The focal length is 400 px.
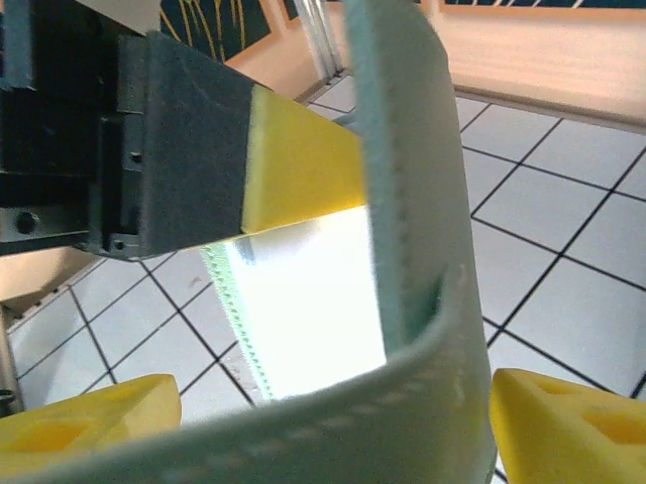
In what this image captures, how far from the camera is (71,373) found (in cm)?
47.2

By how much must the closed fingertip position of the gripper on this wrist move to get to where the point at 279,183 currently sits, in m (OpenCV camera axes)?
(-0.012, -0.049, 0.002)

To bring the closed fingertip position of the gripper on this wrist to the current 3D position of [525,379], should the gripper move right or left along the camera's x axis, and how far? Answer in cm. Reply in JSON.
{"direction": "right", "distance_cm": 3.9}

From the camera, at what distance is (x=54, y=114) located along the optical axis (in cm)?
9.8

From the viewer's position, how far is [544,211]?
0.418 m

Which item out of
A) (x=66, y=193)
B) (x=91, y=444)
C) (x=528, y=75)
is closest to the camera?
(x=91, y=444)

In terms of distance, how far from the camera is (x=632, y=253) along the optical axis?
35.8 centimetres

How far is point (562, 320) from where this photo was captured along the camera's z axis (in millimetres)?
339

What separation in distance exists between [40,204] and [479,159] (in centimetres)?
48.6

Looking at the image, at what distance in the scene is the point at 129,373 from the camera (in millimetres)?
444

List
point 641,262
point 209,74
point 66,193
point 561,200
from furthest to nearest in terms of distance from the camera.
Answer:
point 561,200 > point 641,262 > point 66,193 > point 209,74

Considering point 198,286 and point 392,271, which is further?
point 198,286

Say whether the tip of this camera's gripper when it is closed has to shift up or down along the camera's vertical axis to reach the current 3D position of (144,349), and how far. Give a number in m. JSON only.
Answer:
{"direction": "down", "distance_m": 0.086}

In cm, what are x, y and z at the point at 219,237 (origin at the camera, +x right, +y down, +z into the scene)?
(-2.6, -0.2, 9.9)

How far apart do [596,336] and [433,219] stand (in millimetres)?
324

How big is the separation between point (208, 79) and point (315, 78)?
800mm

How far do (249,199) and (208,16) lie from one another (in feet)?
2.242

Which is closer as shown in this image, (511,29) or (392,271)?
(392,271)

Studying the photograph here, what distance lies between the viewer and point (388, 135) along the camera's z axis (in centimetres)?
7.0

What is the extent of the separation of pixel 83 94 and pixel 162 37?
0.087 feet

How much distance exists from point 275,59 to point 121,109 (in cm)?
72.2

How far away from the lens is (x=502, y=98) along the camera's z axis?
56.6cm

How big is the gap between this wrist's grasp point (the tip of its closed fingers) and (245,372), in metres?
0.331

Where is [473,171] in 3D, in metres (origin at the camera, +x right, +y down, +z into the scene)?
(0.185, -0.091, 0.487)

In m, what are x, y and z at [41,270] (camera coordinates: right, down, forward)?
(-0.455, 0.040, 0.640)

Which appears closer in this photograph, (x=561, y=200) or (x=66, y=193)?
(x=66, y=193)

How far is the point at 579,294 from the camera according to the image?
34.8 centimetres
